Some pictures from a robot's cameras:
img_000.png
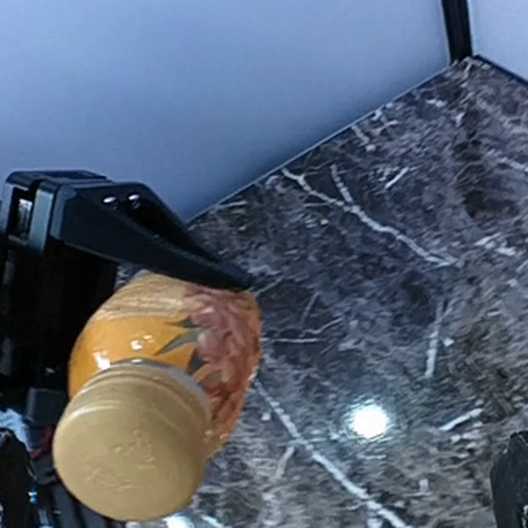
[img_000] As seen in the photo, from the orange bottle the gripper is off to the right.
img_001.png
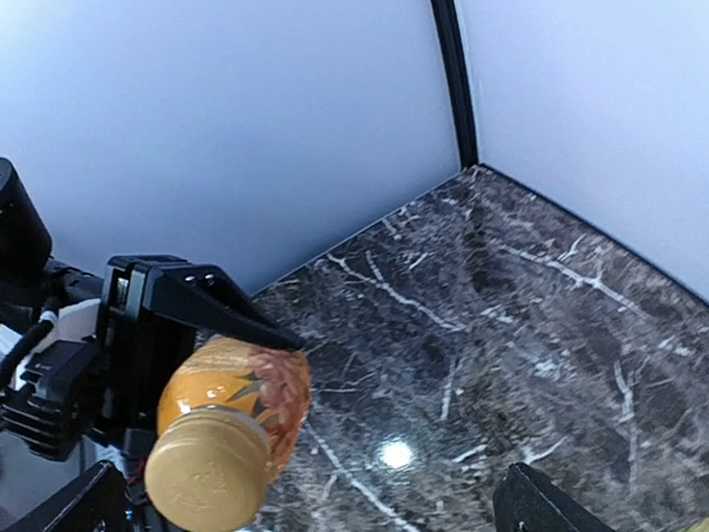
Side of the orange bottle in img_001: left.
